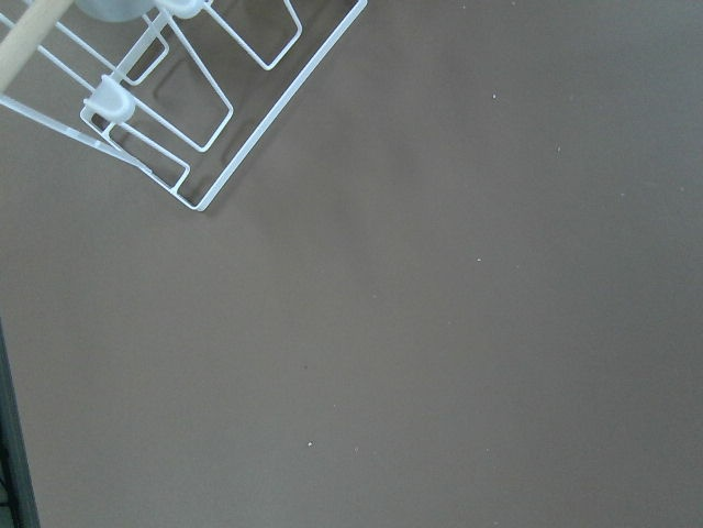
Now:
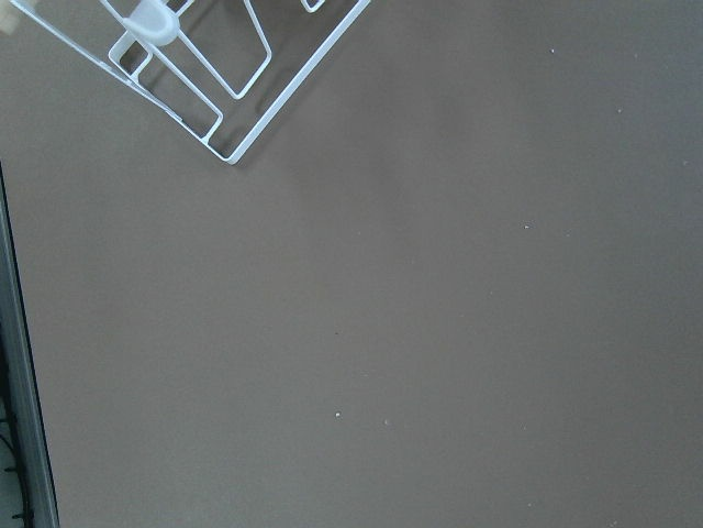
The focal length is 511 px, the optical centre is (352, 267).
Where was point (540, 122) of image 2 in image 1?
[486, 163]
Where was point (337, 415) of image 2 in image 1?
[309, 445]
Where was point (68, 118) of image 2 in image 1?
[44, 174]
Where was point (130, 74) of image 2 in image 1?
[101, 131]
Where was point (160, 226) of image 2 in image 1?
[135, 272]
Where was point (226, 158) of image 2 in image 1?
[195, 206]
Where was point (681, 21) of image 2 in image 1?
[611, 64]
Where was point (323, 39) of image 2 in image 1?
[281, 92]
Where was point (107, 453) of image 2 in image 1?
[90, 493]
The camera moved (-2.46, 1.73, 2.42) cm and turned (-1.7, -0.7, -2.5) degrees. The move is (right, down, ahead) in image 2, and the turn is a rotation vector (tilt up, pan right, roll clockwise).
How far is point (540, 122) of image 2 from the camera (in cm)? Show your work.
In image 1: (486, 163)
Lens distortion: small
With the camera's turn undone = (486, 163) rotated by (1.7, 0.7, 2.5) degrees = (498, 153)
Shift in x = 498 - 540 = -42 px
Pixels from centre = 498 - 352 = 146 px
Depth = (focal length * move right - pixels from centre * move ahead) / shift = (511 * (-2.46) - 146 * 2.42) / (-42) = (-1257.06 - 353.32) / (-42) = -1610.38 / (-42) = 38.3 cm
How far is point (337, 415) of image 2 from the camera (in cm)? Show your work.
In image 1: (309, 445)
Lens distortion: small
With the camera's turn undone = (309, 445) rotated by (1.7, 0.7, 2.5) degrees = (308, 426)
Shift in x = 308 - 337 = -29 px
Pixels from centre = 308 - 352 = -44 px
Depth = (focal length * move right - pixels from centre * move ahead) / shift = (511 * (-2.46) - (-44) * 2.42) / (-29) = (-1257.06 - (-106.48)) / (-29) = -1150.58 / (-29) = 39.7 cm
